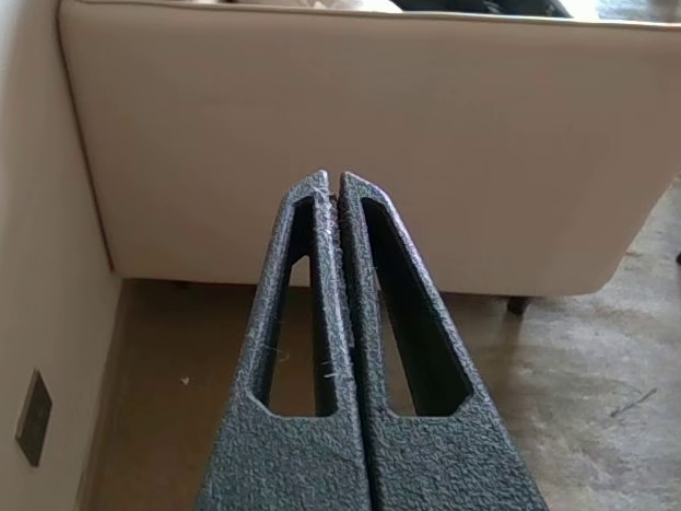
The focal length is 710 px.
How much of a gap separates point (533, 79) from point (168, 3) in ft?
1.480

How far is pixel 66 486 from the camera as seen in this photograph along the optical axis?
95.8 centimetres

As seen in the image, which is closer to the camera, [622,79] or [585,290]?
[622,79]

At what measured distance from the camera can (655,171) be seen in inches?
40.99

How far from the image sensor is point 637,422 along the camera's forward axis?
129.6 cm

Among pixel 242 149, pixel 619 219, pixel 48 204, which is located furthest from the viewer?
pixel 619 219

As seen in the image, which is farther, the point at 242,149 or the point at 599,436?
the point at 599,436

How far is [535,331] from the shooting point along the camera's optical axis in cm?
139.1

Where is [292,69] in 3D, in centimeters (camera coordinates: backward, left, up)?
(-86.6, 6.1, 22.6)

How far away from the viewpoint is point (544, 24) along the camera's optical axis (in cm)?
85.9

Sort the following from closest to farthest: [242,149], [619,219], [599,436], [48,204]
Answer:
1. [48,204]
2. [242,149]
3. [619,219]
4. [599,436]

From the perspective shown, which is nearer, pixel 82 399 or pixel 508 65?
pixel 508 65

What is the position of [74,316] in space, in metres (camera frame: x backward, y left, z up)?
(-0.947, 0.365, -0.085)

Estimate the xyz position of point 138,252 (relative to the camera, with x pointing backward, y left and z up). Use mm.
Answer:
(-1128, 329, 4)

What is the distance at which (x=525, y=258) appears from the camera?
1179 millimetres

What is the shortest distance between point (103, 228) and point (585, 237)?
2.459ft

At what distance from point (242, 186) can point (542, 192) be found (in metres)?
0.434

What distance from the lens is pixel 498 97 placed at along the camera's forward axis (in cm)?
91.9

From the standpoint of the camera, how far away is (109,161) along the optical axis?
3.173 ft

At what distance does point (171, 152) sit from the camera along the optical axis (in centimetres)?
96.2

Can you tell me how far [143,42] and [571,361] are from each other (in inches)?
37.62

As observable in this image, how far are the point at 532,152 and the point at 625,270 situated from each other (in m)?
0.630

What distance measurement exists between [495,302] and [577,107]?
0.560 metres
